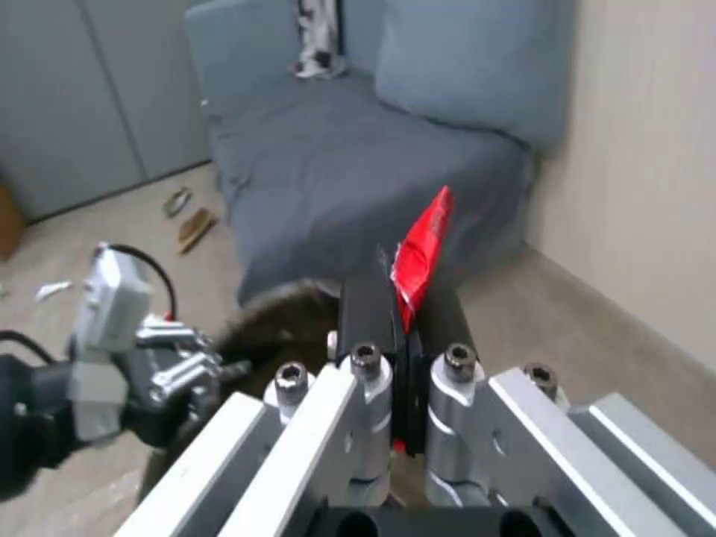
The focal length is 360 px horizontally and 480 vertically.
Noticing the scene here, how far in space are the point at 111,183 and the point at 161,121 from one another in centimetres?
36.4

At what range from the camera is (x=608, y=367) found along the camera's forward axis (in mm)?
775

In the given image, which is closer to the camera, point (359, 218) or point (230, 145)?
point (359, 218)

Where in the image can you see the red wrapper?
(421,249)

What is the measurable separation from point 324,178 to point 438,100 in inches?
14.26

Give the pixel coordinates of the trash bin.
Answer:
(287,321)

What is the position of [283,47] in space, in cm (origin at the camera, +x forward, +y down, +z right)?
(179.2, -81.0, -37.1)

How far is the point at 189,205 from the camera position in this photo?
1.705m

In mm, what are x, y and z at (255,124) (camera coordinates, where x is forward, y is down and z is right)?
(1268, -373, -361)

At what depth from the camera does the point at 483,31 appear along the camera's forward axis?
839 mm

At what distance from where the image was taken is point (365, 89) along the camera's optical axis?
4.507 ft

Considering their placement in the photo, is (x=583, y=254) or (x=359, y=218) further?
(x=583, y=254)

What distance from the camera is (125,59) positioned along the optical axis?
171.1 cm

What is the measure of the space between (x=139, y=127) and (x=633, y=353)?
6.979 feet

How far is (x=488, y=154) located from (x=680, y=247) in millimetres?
405

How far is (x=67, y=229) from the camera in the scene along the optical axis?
1.709m

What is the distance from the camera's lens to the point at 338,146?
40.18 inches

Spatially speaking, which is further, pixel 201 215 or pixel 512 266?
pixel 201 215

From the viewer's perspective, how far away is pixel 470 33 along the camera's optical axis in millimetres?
865
